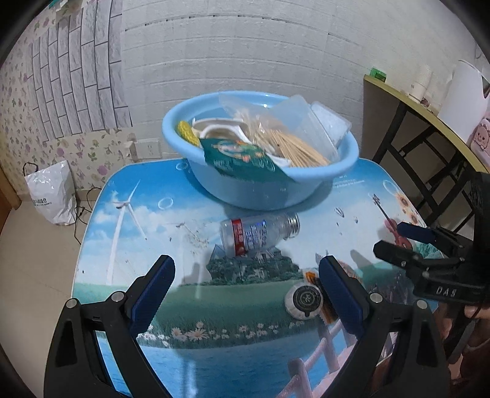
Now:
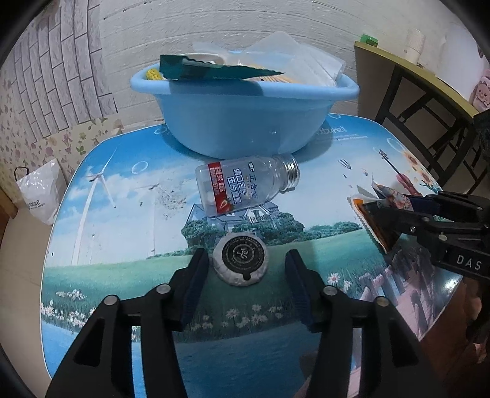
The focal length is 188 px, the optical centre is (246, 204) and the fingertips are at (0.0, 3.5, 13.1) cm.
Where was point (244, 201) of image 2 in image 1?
[256, 248]
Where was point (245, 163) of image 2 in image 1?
[259, 221]
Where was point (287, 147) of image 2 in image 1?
[292, 202]
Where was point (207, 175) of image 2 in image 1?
[230, 229]
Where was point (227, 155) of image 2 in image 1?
[243, 205]
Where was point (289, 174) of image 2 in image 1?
[292, 227]
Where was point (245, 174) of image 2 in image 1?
[259, 230]
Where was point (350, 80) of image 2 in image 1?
[352, 140]
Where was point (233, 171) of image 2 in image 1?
[250, 227]
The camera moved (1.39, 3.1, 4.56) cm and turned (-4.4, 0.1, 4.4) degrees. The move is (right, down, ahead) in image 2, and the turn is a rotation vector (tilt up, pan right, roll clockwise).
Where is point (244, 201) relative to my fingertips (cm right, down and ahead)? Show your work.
Same point in image 1: (256, 248)
Lens distortion: small
With the camera's turn undone = (256, 248) rotated by (4.4, -0.1, -4.4) degrees = (258, 232)
Shift in y = 232 - 201 = 31 px
Pixels from centre = 232 - 204 = 28 px
Depth = (focal length * move down - pixels from centre * move ahead) / shift = (188 * 3.1 - 28 * 4.56) / 31 = (582.8 - 127.68) / 31 = 455.12 / 31 = 14.7 cm
Right of the camera = (x - centre x) * depth / focal length = (244 - 246) * 14.7 / 188 = -0.2 cm
Down from the camera = (y - centre y) * depth / focal length = (201 - 204) * 14.7 / 188 = -0.2 cm
From the fingertips = (right, down, depth) - fingertips = (-0.2, -0.2, 14.7) - (0.0, 3.5, 13.1) = (-0.2, -3.7, 1.6) cm
Between the fingers? no
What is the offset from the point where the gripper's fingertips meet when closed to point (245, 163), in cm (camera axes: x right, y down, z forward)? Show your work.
Same point in image 1: (259, 221)
Lens distortion: small
With the camera's turn undone = (259, 221) rotated by (4.4, -0.1, -4.4) degrees = (259, 206)
Shift in y = 206 - 163 = 43 px
Pixels from centre = 206 - 204 = 2 px
Depth = (focal length * move down - pixels from centre * move ahead) / shift = (188 * 3.1 - 2 * 4.56) / 43 = (582.8 - 9.12) / 43 = 573.68 / 43 = 13.3 cm
Right of the camera = (x - centre x) * depth / focal length = (245 - 246) * 13.3 / 188 = -0.1 cm
Down from the camera = (y - centre y) * depth / focal length = (163 - 204) * 13.3 / 188 = -2.9 cm
From the fingertips = (right, down, depth) - fingertips = (-0.1, -2.9, 13.3) - (0.0, 3.5, 13.1) = (-0.1, -6.4, 0.2) cm
Between the fingers? no
